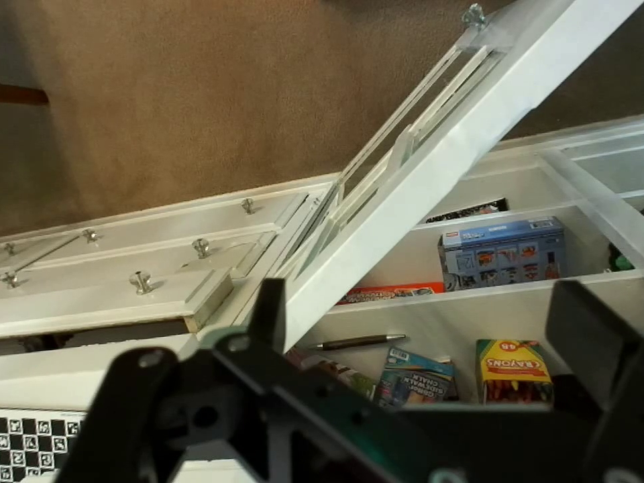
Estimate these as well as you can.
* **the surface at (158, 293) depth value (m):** 0.693
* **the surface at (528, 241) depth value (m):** 0.806
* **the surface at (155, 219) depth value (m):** 1.316
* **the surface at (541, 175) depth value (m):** 1.033
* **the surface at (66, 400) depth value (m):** 0.568
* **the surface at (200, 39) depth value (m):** 1.252
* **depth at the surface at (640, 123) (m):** 1.005
